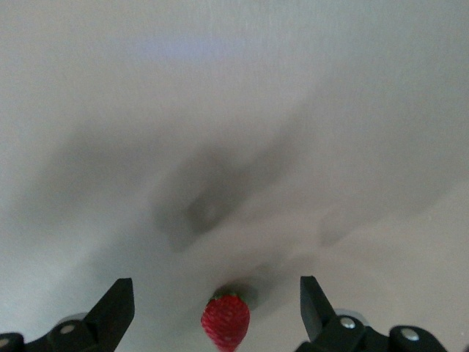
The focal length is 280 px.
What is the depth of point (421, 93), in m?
0.147
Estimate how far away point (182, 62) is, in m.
0.141
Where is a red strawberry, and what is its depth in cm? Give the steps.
Position in the image: (225, 317)
Edge pixels: (208, 336), (247, 306)
Apparent size = sqrt((247 - 208)**2 + (336 - 306)**2) = 49 px
Actual size ~ 3.2 cm
Distance from the camera = focal length * actual size / apparent size = 280 * 3.2 / 49 = 18.3 cm
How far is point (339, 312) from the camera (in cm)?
20.0
